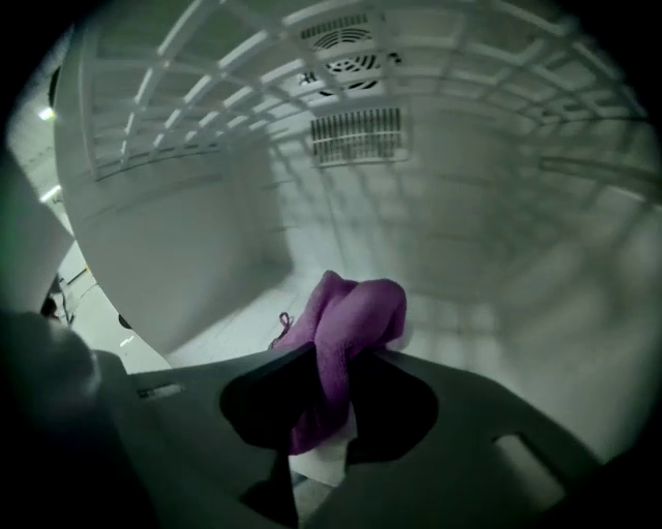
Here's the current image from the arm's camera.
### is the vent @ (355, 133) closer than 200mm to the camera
Yes

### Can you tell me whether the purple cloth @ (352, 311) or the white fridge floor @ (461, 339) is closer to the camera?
The purple cloth

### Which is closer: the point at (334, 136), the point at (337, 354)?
The point at (337, 354)

